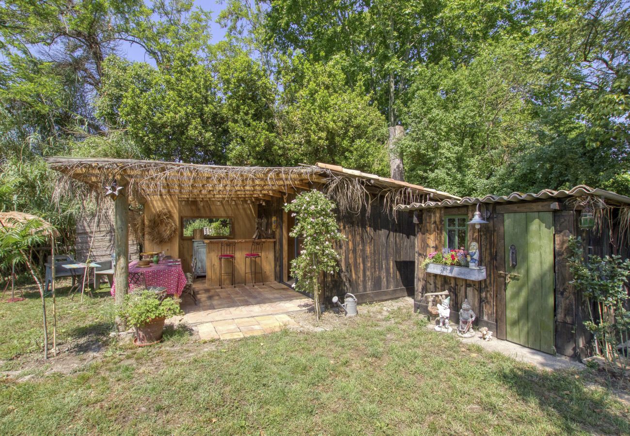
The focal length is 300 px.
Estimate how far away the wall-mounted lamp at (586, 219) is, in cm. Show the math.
Endpoints: (587, 205), (586, 229)
Actual size ≈ 25.9 cm
Size in pixels = √((587 − 586)² + (229 − 205)²) = 24 px
Depth = focal length × actual size / size in pixels = 300 × 25.9 / 24 = 323.8 cm
